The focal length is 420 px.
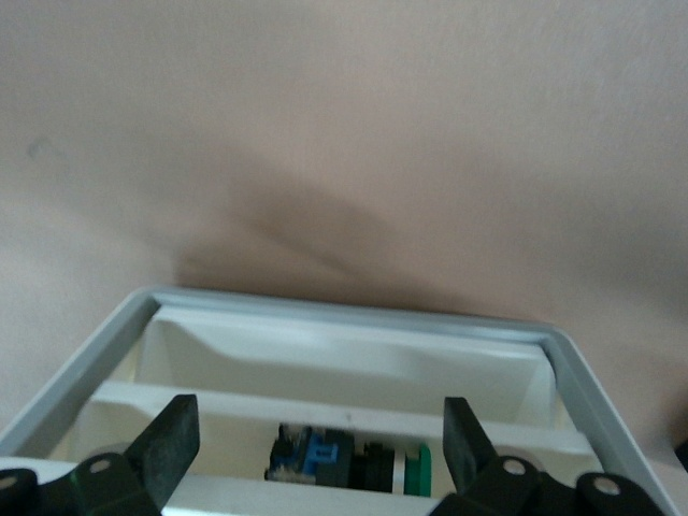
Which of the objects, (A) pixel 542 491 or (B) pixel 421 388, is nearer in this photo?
(A) pixel 542 491

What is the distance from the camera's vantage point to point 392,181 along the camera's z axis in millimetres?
236

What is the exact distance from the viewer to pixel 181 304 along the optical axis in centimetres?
27.3

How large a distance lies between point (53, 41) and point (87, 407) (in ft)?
0.629

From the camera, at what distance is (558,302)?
26.3cm

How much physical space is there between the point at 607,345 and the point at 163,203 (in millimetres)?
302

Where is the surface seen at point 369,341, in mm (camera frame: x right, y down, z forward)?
(14, 50, 263)

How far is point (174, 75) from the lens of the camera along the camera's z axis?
0.221m

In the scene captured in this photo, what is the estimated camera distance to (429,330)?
0.267 m

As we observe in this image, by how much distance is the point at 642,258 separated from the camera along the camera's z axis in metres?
0.242

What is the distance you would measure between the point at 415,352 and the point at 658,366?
6.59 inches

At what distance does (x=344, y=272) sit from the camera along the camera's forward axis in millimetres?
269

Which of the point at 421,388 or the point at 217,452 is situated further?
the point at 421,388

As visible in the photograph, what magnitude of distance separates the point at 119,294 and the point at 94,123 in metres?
0.121

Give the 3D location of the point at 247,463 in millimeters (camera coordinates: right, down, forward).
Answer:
(-53, 108, 222)

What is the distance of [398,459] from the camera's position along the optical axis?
0.196 metres

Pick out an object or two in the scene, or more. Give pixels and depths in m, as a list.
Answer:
- open drawer (344, 313): 0.268 m
- green-capped button (355, 463): 0.197 m

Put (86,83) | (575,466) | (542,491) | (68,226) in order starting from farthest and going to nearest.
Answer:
(68,226)
(86,83)
(575,466)
(542,491)
